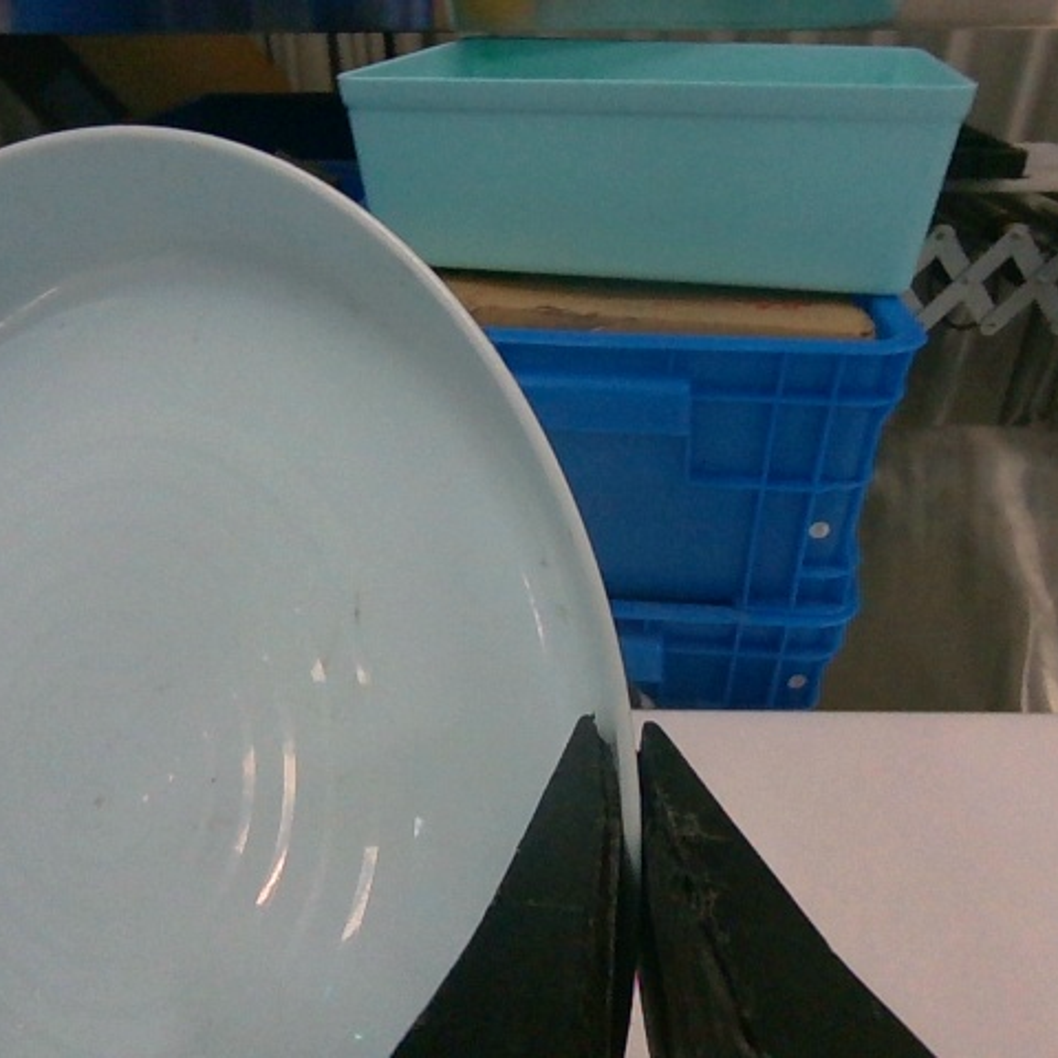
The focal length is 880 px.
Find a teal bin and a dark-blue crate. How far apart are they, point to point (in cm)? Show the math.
Teal bin: pixel (631, 159), depth ≈ 45.7 cm
Dark-blue crate: pixel (713, 452), depth ≈ 44.9 cm
Difference across the image ≈ 15.9 cm
Depth difference = 45.7 - 44.9 = 0.8 cm
Straight-line distance = √(difference across the image² + depth difference²) = √(15.9² + 0.8²) = 15.9 cm
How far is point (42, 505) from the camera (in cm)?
14.0
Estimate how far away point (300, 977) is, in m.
0.114
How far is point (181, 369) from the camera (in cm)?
13.3
